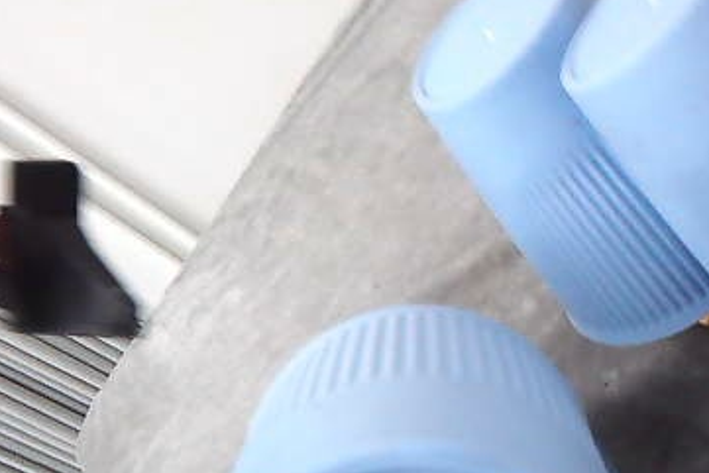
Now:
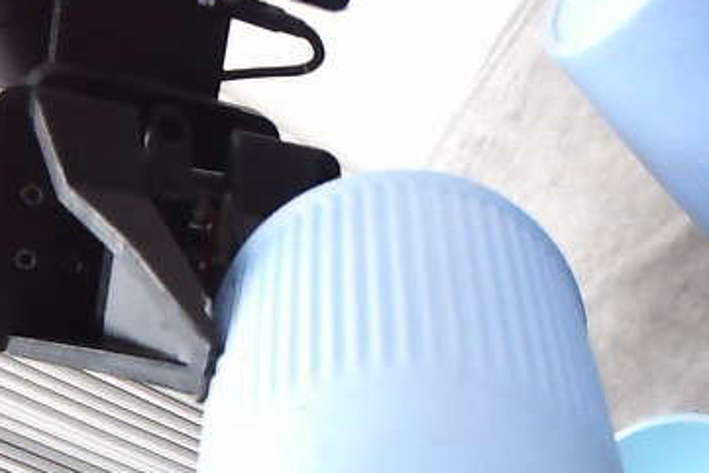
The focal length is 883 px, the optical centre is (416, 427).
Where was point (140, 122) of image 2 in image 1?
moved
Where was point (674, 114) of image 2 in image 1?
[509, 156]
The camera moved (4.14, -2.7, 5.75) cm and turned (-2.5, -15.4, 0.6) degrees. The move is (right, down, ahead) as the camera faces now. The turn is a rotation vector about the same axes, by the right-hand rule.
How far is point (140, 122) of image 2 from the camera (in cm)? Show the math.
Same point in image 1: it moved, so can't triangulate
Depth by eye ≈ 20.2 cm
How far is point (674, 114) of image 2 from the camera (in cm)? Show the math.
Same point in image 1: (509, 156)
Lens distortion: small
Corrected for the turn = (509, 156) rotated by (2.5, 15.4, -0.6) degrees = (762, 90)
Disparity in x = 762 - 674 = 88 px
Pixels from centre = 762 - 416 = 346 px
Depth = (focal length · move right - pixels from centre · move ahead) / disparity = (883 · 4.14 - 346 · 5.75) / 88 = (3655.62 - 1989.5) / 88 = 1666.12 / 88 = 18.9 cm
